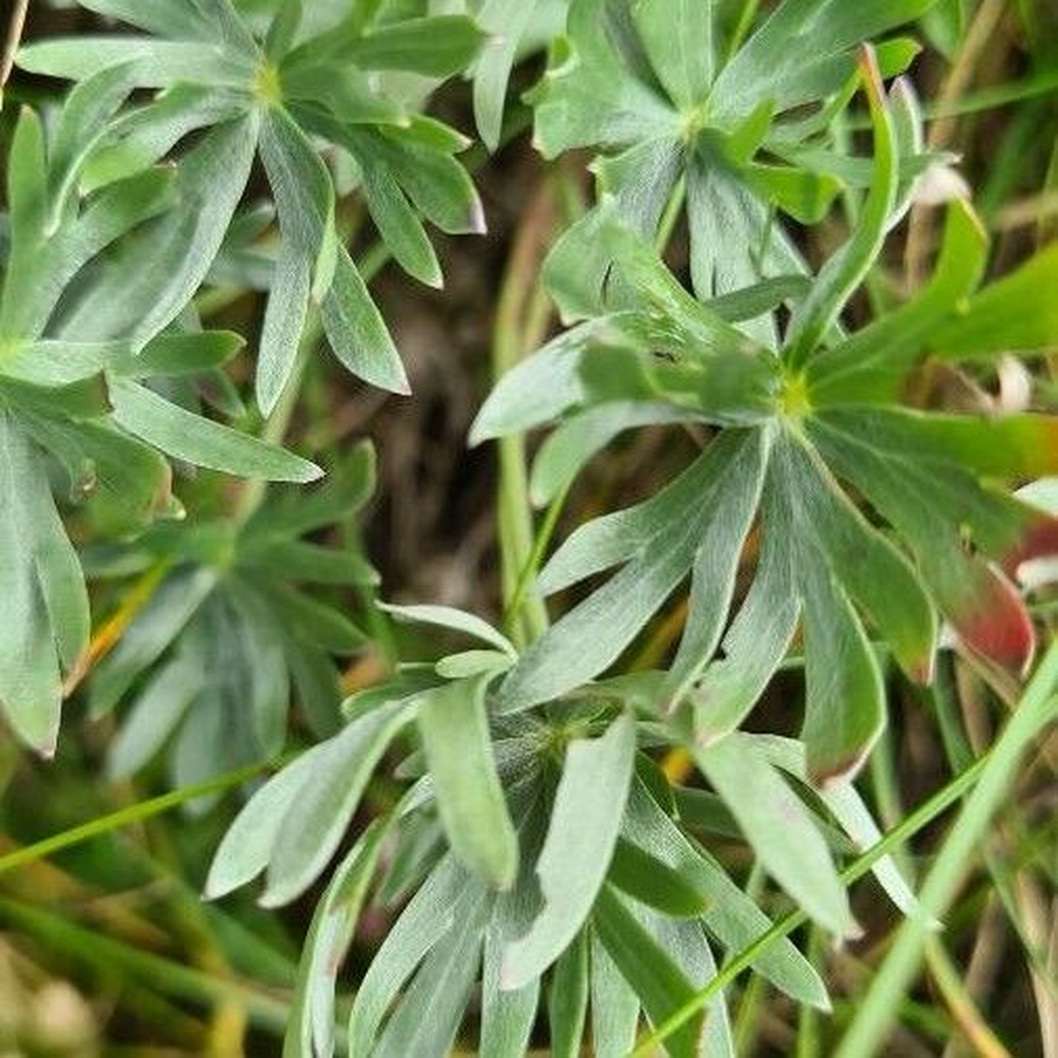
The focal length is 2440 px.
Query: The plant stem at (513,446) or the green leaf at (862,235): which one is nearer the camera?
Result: green leaf
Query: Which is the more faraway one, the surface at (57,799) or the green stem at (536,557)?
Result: surface at (57,799)
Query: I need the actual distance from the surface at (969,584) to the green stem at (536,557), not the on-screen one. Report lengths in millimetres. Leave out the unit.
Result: 55
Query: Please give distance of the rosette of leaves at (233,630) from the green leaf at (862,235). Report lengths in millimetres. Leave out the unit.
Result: 102
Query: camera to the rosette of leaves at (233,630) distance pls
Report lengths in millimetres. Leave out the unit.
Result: 264
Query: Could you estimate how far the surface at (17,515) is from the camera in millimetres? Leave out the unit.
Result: 208
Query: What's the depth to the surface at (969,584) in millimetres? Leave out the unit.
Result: 181
